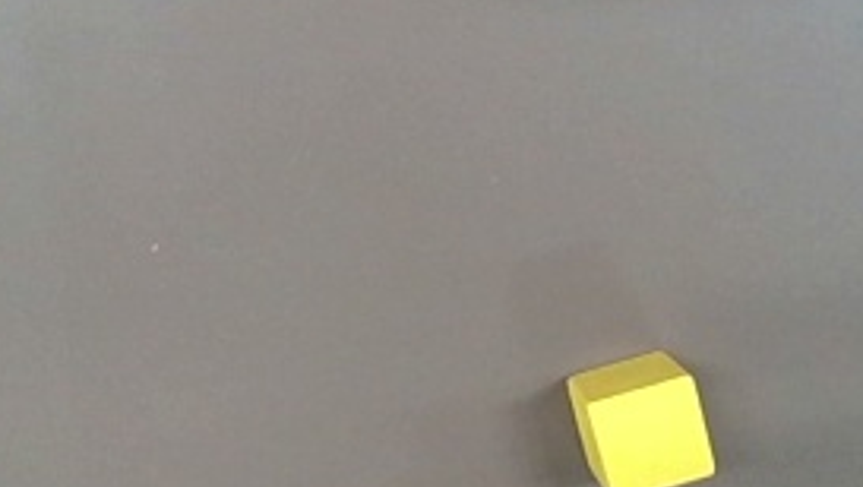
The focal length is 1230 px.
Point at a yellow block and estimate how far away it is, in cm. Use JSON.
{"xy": [636, 406], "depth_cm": 54.2}
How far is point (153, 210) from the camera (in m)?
0.581
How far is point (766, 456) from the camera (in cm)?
59.9
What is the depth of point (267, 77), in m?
0.570
